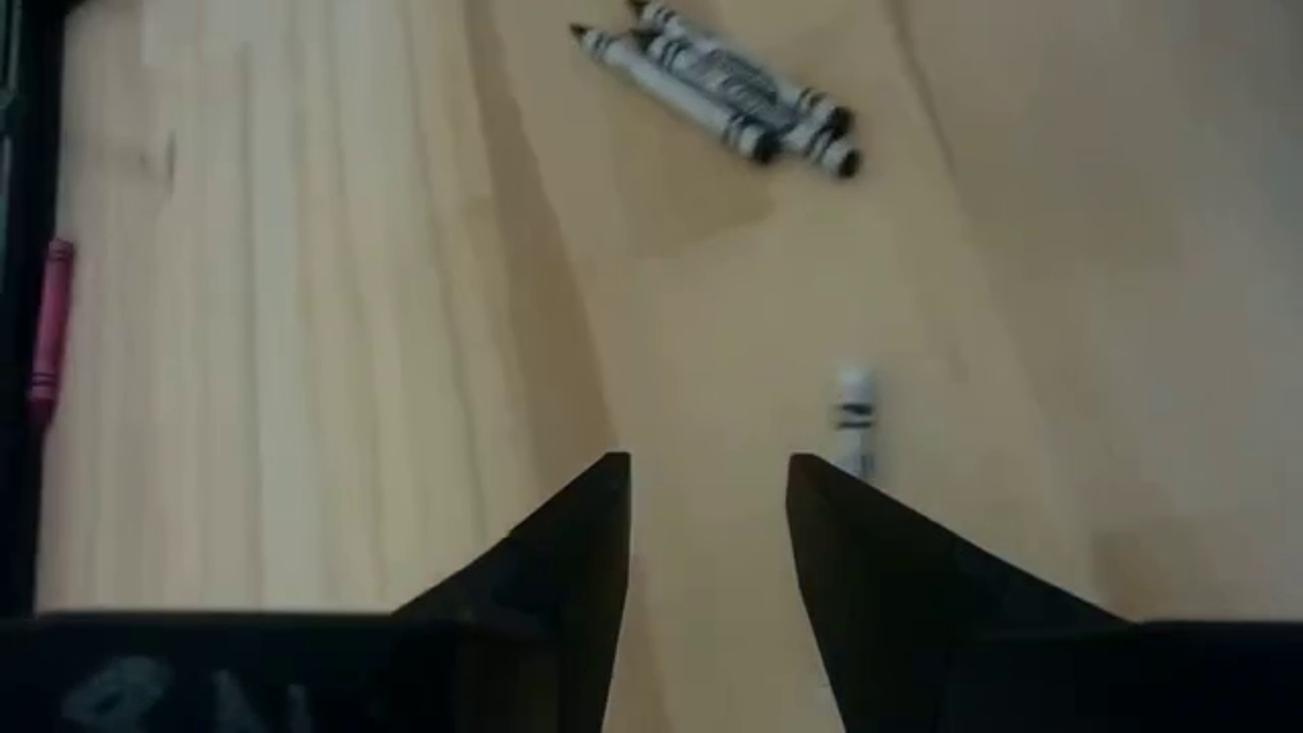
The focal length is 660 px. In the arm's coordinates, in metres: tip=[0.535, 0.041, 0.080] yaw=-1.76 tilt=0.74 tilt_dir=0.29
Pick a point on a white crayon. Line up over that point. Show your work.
White crayon: at (858, 410)
Where the gripper would land: (803, 517)
Error right in the image ≈ 0.017 m
Error up in the image ≈ 0.027 m
Image right, in the arm's axes = (cos(yaw), sin(yaw)) = (cos(-1.76), sin(-1.76)) = (-0.188, -0.982)
Image up, in the arm's axes = (-sin(yaw), cos(yaw)) = (0.982, -0.188)
Move = error right × image right + error up × image up = 0.017 × (-0.188, -0.982) + 0.027 × (0.982, -0.188) = (0.023, -0.022) m
Target = tip + move = (0.535, 0.041) + (0.023, -0.022) = (0.558, 0.019) m
Length of the move = √(0.023² + (-0.022)²) = 0.032 m
Lined up to begin with (within 0.02 m)? 0.032 ≥ 0.02, so no
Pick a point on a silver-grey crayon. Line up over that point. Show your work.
Silver-grey crayon: at (807, 139)
Where the gripper would land: (803, 517)
Error right in the image ≈ 0.012 m
Error up in the image ≈ 0.104 m
Image right, in the arm's axes = (cos(yaw), sin(yaw)) = (cos(-1.76), sin(-1.76)) = (-0.188, -0.982)
Image up, in the arm's axes = (-sin(yaw), cos(yaw)) = (0.982, -0.188)
Move = error right × image right + error up × image up = 0.012 × (-0.188, -0.982) + 0.104 × (0.982, -0.188) = (0.100, -0.031) m
Target = tip + move = (0.535, 0.041) + (0.100, -0.031) = (0.635, 0.010) m
Length of the move = √(0.100² + (-0.031)²) = 0.105 m
Lined up to begin with (within 0.02 m)? 0.105 ≥ 0.02, so no
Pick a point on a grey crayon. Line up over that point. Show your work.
Grey crayon: at (613, 49)
Where the gripper would land: (803, 517)
Error right in the image ≈ -0.047 m
Error up in the image ≈ 0.152 m
Image right, in the arm's axes = (cos(yaw), sin(yaw)) = (cos(-1.76), sin(-1.76)) = (-0.188, -0.982)
Image up, in the arm's axes = (-sin(yaw), cos(yaw)) = (0.982, -0.188)
Move = error right × image right + error up × image up = -0.047 × (-0.188, -0.982) + 0.152 × (0.982, -0.188) = (0.158, 0.018) m
Target = tip + move = (0.535, 0.041) + (0.158, 0.018) = (0.693, 0.059) m
Length of the move = √(0.158² + 0.018²) = 0.159 m
Lined up to begin with (within 0.02 m)? 0.159 ≥ 0.02, so no
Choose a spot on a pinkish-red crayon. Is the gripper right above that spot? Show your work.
Pinkish-red crayon: at (55, 288)
Where the gripper would land: (803, 517)
Error right in the image ≈ -0.340 m
Error up in the image ≈ 0.115 m
Image right, in the arm's axes = (cos(yaw), sin(yaw)) = (cos(-1.76), sin(-1.76)) = (-0.188, -0.982)
Image up, in the arm's axes = (-sin(yaw), cos(yaw)) = (0.982, -0.188)
Move = error right × image right + error up × image up = -0.340 × (-0.188, -0.982) + 0.115 × (0.982, -0.188) = (0.177, 0.312) m
Target = tip + move = (0.535, 0.041) + (0.177, 0.312) = (0.712, 0.353) m
Length of the move = √(0.177² + 0.312²) = 0.359 m
Lined up (within 0.02 m)? 0.359 ≥ 0.02, so no
